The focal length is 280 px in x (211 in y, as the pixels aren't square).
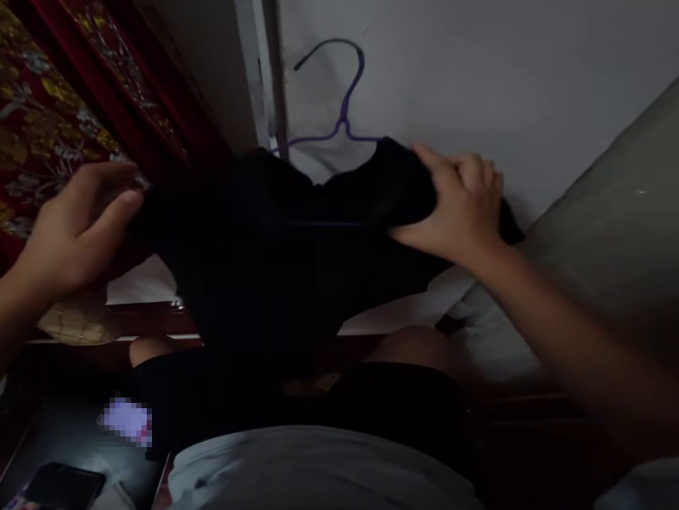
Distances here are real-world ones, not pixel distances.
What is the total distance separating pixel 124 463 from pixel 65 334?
37.4cm

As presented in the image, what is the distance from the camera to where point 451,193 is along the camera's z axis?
33.5 centimetres

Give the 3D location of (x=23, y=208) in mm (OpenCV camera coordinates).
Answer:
(-290, -64, 197)

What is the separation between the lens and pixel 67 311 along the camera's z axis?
377 mm

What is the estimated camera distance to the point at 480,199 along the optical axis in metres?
0.347

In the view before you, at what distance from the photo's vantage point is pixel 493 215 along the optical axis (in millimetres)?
359

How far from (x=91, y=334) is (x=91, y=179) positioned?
0.491 m

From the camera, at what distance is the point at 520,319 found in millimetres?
348

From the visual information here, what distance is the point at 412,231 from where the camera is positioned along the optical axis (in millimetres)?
353

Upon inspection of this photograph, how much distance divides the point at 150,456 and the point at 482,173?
2.655 ft

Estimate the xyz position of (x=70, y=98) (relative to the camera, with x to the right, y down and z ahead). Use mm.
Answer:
(-256, -207, 233)

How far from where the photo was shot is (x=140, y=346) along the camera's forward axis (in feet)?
1.694

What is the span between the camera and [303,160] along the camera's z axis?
17.79 inches

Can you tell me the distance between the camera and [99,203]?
188 mm

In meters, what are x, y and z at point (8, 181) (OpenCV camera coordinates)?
(-0.283, -0.092, 0.182)
